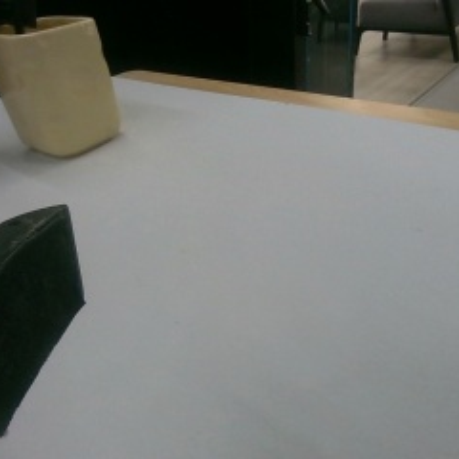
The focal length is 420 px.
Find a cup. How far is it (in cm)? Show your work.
Location: (46, 64)
Edges: (35, 29), (71, 154)
Apparent size = sqrt((71 - 35)^2 + (154 - 29)^2) = 130 px
Physical size ≈ 10.7 cm
Distance from the camera = focal length * physical size / apparent size = 420 * 10.7 / 130 = 34.6 cm
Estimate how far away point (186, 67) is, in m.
1.493
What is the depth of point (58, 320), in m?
0.079
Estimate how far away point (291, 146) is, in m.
0.381
